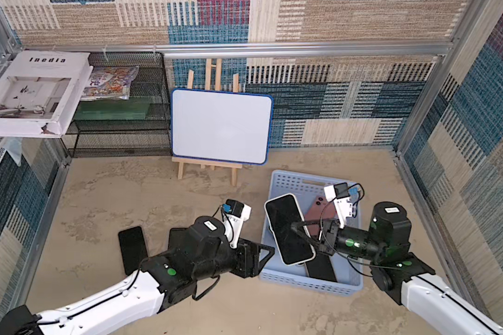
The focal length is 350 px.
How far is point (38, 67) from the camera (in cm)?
83.2
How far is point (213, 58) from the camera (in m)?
0.990
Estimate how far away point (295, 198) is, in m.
0.773
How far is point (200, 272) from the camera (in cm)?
63.7
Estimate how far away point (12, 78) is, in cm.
79.6
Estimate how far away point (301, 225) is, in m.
0.769
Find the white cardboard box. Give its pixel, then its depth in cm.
(38, 93), 76.6 cm
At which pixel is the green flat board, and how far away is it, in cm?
(138, 108), 102.9 cm
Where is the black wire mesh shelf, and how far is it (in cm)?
(138, 126), 117.0 cm
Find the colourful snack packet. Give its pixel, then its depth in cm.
(113, 83), 85.8 cm
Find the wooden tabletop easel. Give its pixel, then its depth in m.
(216, 63), 0.987 m
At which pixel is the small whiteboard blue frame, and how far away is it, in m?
(233, 118), 1.392 m
